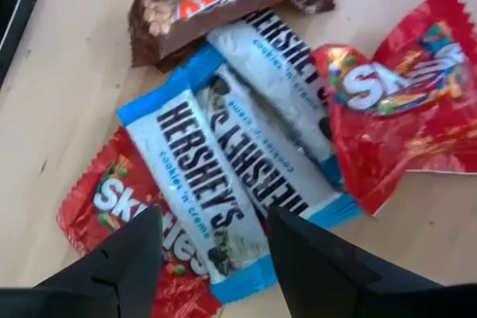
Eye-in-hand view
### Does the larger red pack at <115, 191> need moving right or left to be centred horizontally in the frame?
right

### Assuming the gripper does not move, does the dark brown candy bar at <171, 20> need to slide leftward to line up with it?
No.

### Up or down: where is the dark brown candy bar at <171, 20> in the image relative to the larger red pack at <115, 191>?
up

